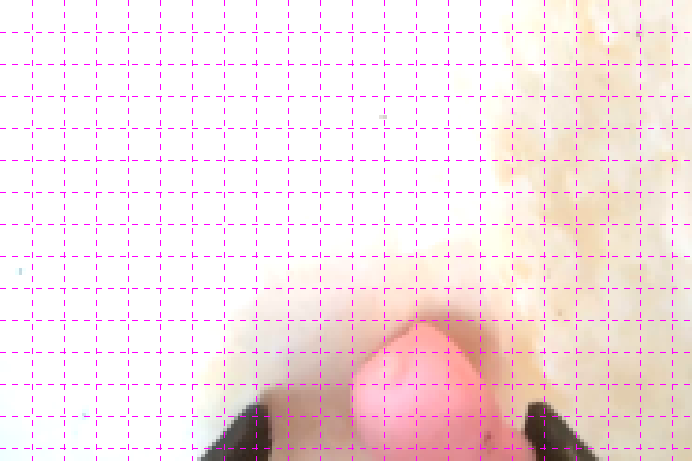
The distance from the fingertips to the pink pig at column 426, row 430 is 16 millimetres.
